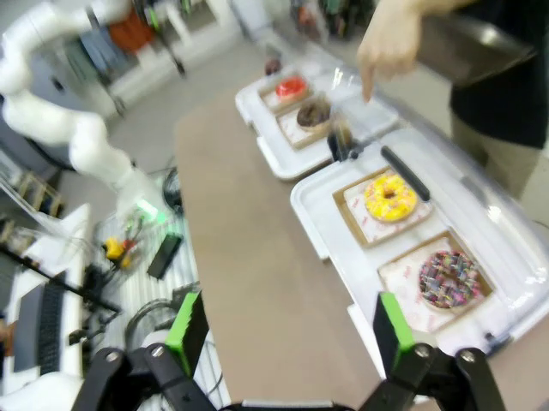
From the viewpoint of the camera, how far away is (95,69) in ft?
9.98

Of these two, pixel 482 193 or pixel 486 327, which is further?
pixel 482 193

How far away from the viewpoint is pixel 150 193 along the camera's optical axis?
37.99 inches

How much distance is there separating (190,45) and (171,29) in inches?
13.56

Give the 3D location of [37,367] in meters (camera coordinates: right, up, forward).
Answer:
(-0.789, -0.521, 0.717)

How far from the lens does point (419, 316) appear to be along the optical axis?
0.40 m

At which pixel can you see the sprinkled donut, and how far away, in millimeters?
(450, 277), 392 millimeters

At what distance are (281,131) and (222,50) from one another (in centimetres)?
345.9

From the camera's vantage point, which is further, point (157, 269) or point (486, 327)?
point (157, 269)

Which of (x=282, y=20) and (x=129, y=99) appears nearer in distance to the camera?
(x=282, y=20)

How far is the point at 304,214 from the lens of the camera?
573 millimetres

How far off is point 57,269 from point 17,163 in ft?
12.63

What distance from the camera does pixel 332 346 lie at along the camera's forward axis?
444 millimetres

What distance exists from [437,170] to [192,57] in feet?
13.26

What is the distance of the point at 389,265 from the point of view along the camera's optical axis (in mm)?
450

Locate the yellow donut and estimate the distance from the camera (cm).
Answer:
(390, 197), 52.5 cm

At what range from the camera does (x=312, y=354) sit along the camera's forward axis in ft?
1.47

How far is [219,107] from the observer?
987mm

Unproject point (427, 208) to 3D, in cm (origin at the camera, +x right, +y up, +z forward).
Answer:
(26.5, 0.4, 49.6)
